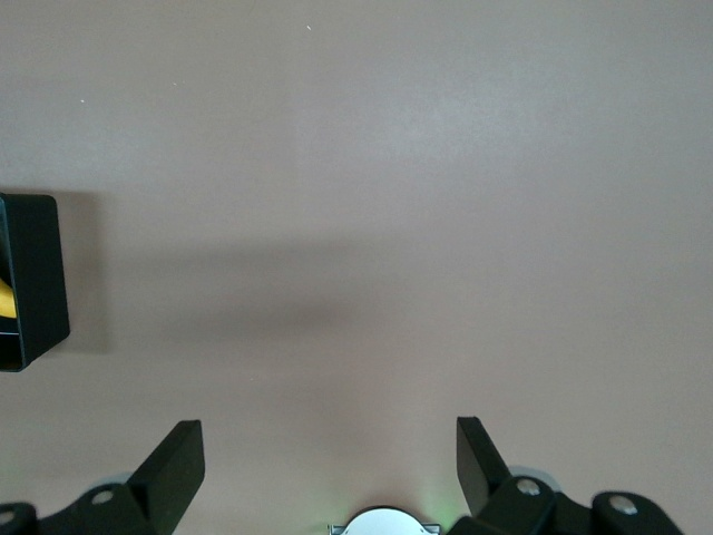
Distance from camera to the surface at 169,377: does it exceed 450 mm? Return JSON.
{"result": true}
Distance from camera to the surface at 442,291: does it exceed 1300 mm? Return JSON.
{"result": false}
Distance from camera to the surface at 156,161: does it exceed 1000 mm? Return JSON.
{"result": false}
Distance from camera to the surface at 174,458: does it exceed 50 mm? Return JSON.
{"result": true}
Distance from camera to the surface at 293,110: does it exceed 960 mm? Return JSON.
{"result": false}
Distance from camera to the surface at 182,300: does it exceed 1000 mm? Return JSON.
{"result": false}
